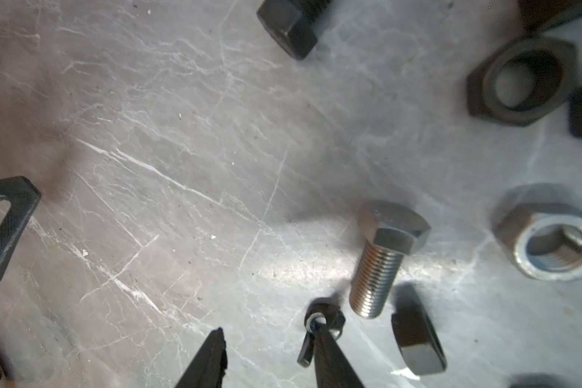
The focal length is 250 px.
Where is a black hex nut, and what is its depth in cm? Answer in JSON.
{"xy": [418, 337], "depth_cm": 10.3}
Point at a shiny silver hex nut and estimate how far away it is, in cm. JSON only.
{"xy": [552, 243], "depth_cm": 9.1}
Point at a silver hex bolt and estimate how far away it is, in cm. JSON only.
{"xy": [379, 262], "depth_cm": 10.5}
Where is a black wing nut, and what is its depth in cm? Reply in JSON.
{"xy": [324, 318], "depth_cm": 13.5}
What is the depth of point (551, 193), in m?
0.09
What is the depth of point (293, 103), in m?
0.12
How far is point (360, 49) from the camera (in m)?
0.10
